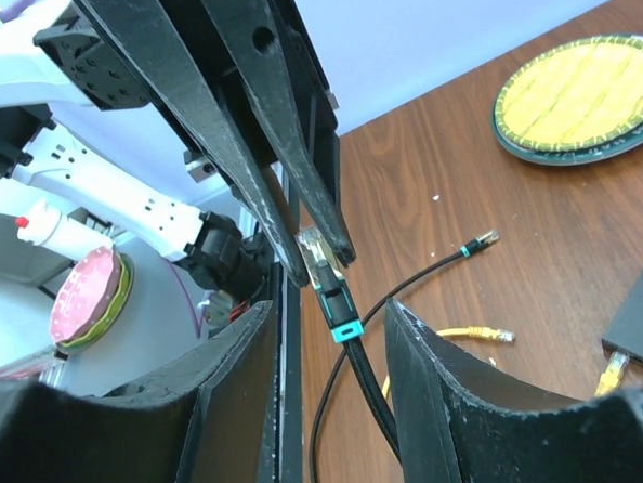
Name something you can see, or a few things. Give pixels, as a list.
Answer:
- teal ring (348,331)

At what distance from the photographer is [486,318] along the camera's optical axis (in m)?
0.44

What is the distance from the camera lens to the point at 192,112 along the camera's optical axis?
15.0 cm

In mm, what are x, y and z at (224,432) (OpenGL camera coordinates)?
(-20, -39, -85)

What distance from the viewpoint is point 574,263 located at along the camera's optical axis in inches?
16.60

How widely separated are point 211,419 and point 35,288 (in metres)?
2.47

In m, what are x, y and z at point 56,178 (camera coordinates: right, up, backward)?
(-0.277, 0.066, -0.451)

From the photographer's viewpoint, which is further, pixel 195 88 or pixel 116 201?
pixel 116 201

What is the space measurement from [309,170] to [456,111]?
1.815ft

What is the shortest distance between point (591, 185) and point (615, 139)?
0.05m

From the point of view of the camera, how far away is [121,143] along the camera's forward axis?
0.79 m

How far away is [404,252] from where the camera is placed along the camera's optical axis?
54.4 cm

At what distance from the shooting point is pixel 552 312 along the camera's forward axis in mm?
409

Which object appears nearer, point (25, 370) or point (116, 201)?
point (116, 201)

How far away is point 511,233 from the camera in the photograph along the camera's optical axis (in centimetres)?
47.8

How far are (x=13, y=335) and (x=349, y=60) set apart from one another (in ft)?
6.66

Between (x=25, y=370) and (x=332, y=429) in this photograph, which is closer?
(x=332, y=429)

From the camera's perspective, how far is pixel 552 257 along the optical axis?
438 millimetres
